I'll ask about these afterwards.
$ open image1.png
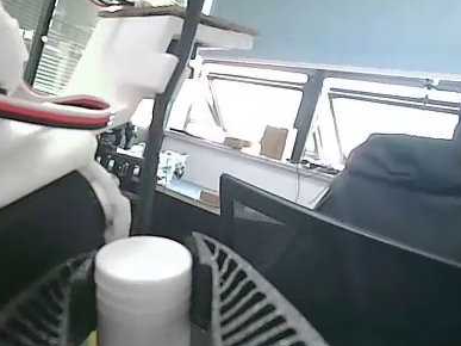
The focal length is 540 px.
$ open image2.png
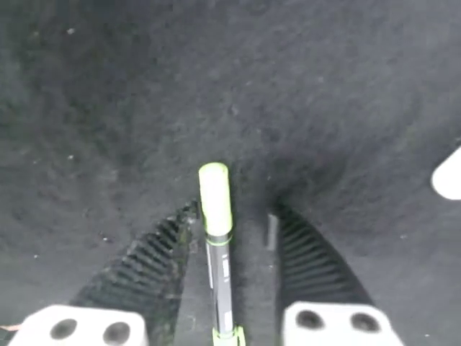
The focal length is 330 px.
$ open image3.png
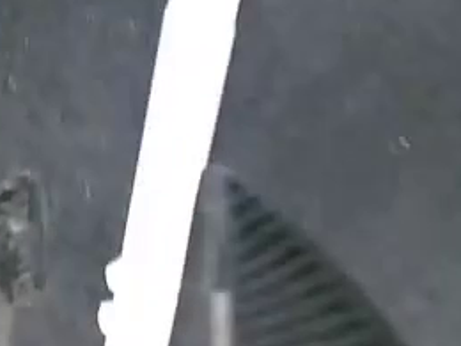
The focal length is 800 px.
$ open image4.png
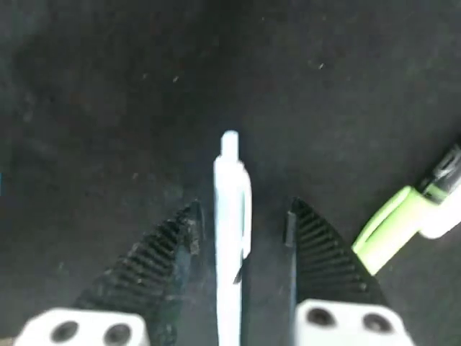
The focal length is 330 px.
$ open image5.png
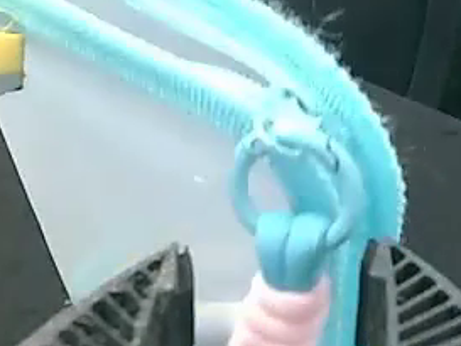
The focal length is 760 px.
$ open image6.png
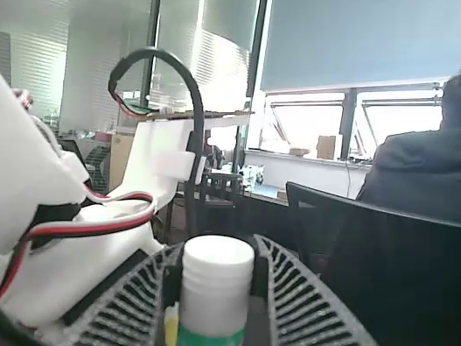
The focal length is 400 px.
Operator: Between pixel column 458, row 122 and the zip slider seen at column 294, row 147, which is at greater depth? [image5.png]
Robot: Looks like pixel column 458, row 122.
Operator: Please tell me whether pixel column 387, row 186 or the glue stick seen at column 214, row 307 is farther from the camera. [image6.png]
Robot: I think pixel column 387, row 186.
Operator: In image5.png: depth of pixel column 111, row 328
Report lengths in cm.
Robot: 11.2 cm or so.
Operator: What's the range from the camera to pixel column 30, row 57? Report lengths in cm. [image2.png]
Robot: Around 9.9 cm.
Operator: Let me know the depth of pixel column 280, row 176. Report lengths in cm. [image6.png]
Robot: It's about 292.9 cm away.
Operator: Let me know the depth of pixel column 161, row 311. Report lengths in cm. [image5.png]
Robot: It's about 12.0 cm away.
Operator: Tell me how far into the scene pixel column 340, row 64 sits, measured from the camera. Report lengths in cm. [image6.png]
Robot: Its depth is about 287.5 cm.
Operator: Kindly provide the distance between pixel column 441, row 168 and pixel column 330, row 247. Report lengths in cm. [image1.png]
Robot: My estimate is 25.2 cm.
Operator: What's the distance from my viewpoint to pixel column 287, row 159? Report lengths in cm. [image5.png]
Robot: Estimated at 13.6 cm.
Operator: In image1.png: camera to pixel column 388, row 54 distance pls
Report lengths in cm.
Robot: 267.7 cm, roughly.
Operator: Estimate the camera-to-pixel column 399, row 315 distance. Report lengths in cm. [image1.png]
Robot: I'd say 70.8 cm.
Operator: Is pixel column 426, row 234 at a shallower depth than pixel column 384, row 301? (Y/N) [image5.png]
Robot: N
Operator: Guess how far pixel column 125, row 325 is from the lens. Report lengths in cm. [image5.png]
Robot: It's about 11.3 cm away.
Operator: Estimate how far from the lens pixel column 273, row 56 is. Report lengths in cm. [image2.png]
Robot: The camera is 9.1 cm from pixel column 273, row 56.
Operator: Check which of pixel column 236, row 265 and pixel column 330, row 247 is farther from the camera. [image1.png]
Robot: Pixel column 330, row 247.
